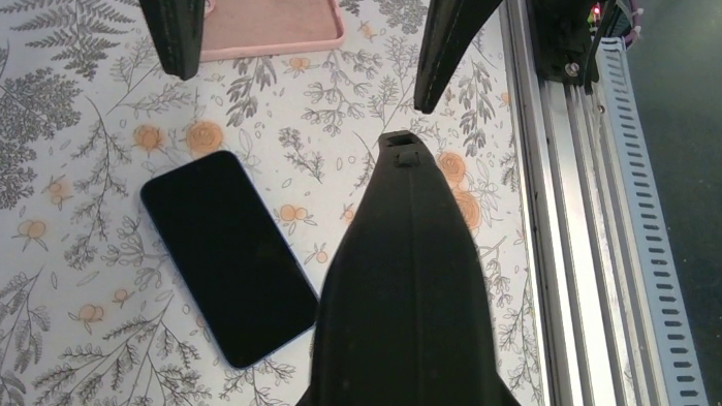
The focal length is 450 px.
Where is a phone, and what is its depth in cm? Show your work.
Position in the image: (228, 257)
Opposite edges: (182, 165), (281, 346)
Apparent size = sqrt((281 - 182)^2 + (346 - 165)^2) = 206 px
True size ≈ 14.6 cm
Distance from the camera = focal length * true size / apparent size = 450 * 14.6 / 206 = 31.9 cm
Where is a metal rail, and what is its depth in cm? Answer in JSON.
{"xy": [567, 247], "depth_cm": 39.3}
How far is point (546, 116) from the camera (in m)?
0.447
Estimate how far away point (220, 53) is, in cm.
36.5
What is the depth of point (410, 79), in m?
0.418
